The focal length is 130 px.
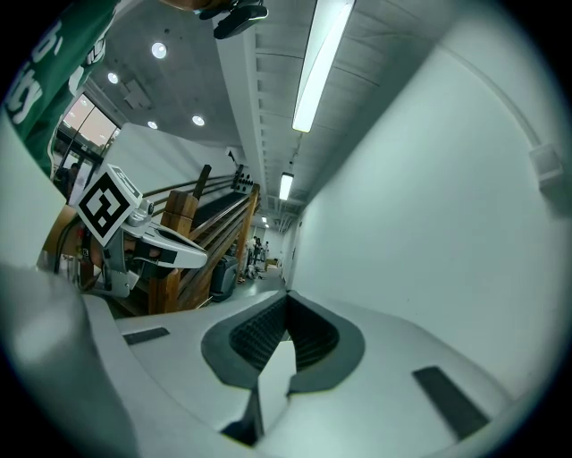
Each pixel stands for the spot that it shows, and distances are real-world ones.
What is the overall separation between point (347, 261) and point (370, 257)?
0.856ft

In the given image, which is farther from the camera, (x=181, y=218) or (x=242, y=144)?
(x=242, y=144)

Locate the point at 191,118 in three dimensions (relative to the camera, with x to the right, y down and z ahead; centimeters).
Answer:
(-204.0, -232.9, 204.6)

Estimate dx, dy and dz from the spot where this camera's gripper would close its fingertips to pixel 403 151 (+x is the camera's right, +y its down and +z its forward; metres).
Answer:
(0.628, -0.456, 0.421)

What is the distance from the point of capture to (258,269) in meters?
3.91

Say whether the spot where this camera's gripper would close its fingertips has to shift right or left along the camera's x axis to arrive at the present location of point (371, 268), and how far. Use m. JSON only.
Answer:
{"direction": "right", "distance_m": 0.481}

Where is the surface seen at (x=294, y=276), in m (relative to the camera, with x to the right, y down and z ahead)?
(0.159, 1.056, 2.760)

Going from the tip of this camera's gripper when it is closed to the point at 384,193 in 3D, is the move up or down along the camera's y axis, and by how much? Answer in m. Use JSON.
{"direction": "up", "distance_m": 0.249}

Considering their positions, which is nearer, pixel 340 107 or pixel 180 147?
pixel 340 107

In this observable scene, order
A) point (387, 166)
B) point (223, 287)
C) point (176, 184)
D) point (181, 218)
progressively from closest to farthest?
1. point (387, 166)
2. point (181, 218)
3. point (223, 287)
4. point (176, 184)

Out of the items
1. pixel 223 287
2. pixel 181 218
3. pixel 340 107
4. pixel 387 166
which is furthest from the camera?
pixel 223 287

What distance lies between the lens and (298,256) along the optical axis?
2.79m

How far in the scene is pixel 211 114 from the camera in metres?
2.00

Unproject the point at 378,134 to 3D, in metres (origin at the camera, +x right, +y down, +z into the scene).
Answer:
(0.673, -0.681, 0.761)

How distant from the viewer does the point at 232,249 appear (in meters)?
2.78

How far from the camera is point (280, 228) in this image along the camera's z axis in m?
4.38

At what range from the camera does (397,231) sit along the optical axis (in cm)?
54.0

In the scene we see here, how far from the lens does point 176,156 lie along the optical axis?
1.94 meters

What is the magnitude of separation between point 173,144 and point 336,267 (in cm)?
315.8

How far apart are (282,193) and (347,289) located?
7.908 ft

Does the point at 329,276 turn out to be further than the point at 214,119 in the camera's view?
No

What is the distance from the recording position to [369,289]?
2.063ft

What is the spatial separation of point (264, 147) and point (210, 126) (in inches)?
63.59

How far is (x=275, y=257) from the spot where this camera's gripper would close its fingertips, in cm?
435.0

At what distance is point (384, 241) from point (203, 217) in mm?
3494

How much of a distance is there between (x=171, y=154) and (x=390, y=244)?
320.0cm

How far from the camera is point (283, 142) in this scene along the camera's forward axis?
1.83 m
